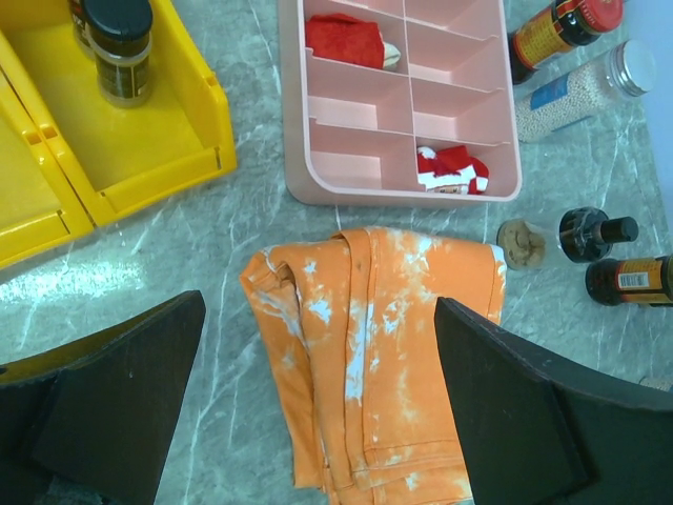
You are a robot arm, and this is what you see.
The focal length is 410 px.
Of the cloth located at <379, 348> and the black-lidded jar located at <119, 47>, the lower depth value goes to the black-lidded jar.
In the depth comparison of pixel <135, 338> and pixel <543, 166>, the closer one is pixel <135, 338>.
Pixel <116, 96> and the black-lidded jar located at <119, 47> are 71 millimetres apart.
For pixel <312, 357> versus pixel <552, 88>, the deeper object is pixel <552, 88>.
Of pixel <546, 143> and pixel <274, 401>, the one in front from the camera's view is pixel <274, 401>.
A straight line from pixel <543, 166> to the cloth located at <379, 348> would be 364 millimetres long.
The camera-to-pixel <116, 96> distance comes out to 330 millimetres.
